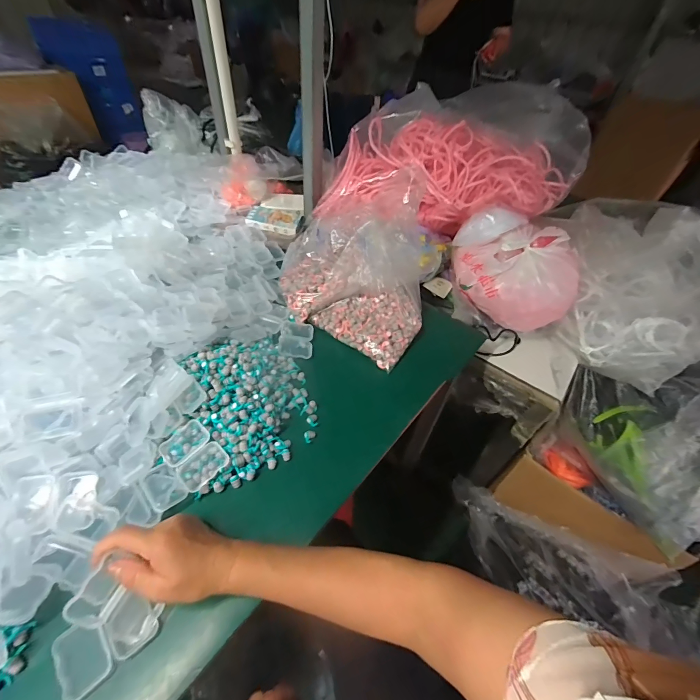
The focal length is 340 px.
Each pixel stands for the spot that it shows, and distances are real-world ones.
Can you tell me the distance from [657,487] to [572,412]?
190mm

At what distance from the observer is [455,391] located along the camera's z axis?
84.3 centimetres

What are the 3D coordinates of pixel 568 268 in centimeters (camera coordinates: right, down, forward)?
(42.8, -15.9, 66.1)

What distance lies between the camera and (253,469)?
429mm

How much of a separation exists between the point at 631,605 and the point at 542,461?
350mm

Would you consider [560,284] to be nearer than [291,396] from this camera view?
No

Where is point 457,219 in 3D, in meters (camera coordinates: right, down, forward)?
(0.245, -0.298, 0.768)

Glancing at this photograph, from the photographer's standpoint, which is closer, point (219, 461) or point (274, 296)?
point (219, 461)

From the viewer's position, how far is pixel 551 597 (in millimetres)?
679

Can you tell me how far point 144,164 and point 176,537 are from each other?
0.85 m

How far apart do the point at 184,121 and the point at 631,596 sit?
1.60 metres

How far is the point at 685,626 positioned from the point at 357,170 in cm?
130.4

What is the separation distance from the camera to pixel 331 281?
616mm

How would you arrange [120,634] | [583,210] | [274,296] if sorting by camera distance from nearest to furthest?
[120,634] → [274,296] → [583,210]

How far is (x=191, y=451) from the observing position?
1.381 ft

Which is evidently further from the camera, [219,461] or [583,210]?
[583,210]

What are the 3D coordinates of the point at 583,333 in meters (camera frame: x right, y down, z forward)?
(0.482, -0.034, 0.695)

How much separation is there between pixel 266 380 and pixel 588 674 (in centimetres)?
41.3

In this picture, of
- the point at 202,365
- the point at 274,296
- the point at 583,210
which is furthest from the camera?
the point at 583,210

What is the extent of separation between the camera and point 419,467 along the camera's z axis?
1.15 meters

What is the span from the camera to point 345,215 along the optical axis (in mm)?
671

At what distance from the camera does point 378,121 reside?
0.71 m

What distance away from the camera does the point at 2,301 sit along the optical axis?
46.3 centimetres
